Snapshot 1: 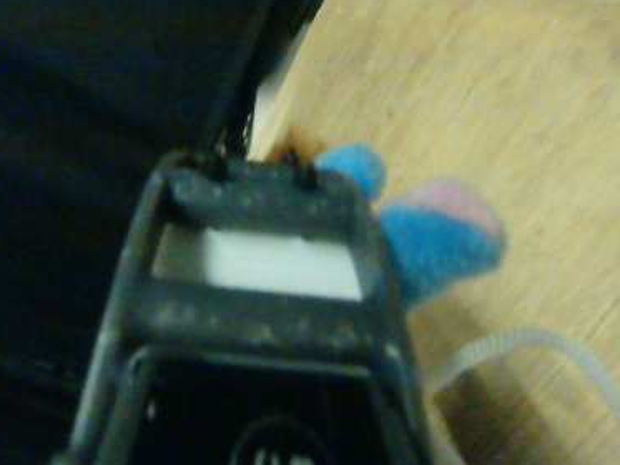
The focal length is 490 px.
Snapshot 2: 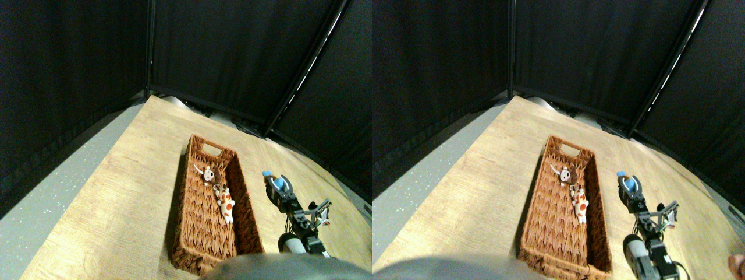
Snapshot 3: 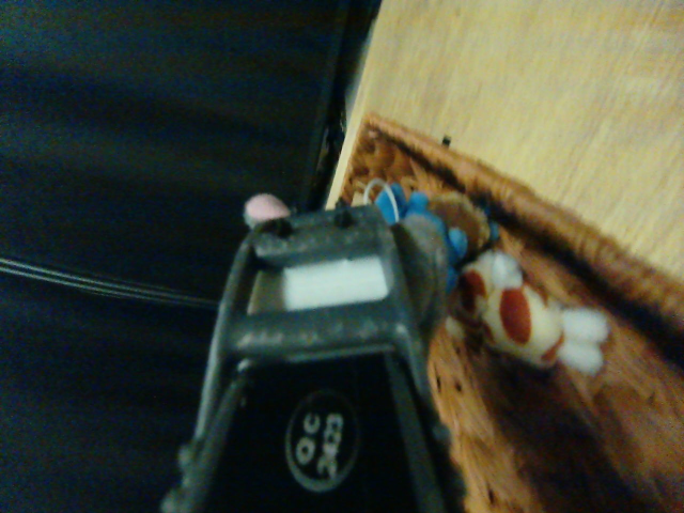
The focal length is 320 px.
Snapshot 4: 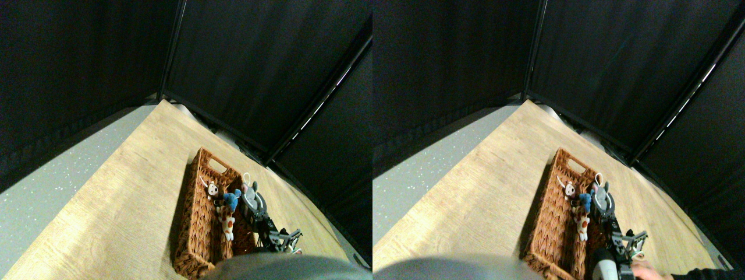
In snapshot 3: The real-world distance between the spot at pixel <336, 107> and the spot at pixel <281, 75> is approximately 99 millimeters.
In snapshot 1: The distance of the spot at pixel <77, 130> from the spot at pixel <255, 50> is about 206 millimeters.
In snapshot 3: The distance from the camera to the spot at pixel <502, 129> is 203 millimeters.
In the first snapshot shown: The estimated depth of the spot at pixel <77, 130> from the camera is 489 millimeters.
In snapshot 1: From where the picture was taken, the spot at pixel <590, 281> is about 191 millimeters away.
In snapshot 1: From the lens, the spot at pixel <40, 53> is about 449 millimeters away.
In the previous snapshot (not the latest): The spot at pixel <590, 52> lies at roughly 150 millimeters from the camera.
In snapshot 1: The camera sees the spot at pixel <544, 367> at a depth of 197 millimeters.
